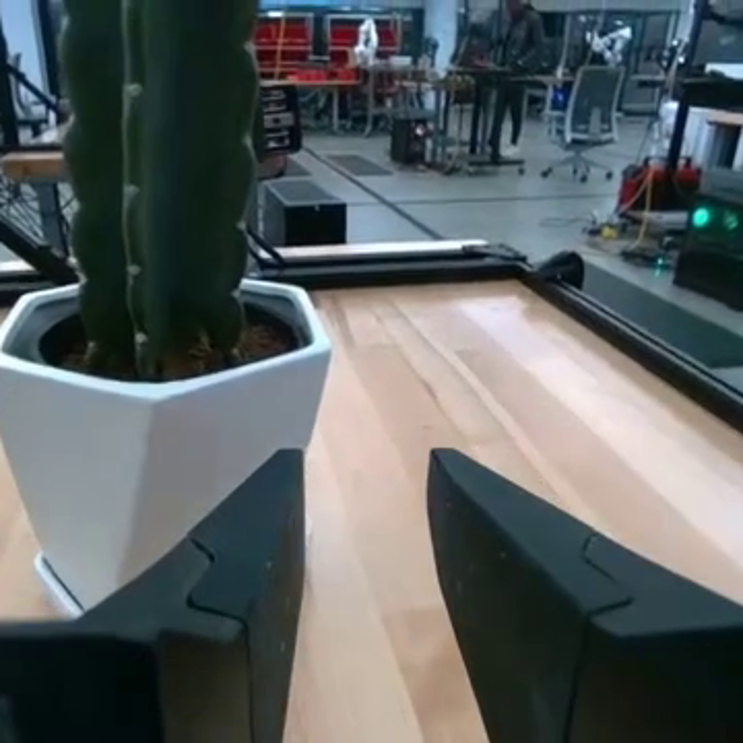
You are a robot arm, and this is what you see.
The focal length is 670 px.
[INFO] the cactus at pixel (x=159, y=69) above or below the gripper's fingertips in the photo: above
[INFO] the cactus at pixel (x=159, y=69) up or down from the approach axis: up
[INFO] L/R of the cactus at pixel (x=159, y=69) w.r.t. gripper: left
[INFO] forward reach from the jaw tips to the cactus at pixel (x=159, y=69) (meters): 0.131
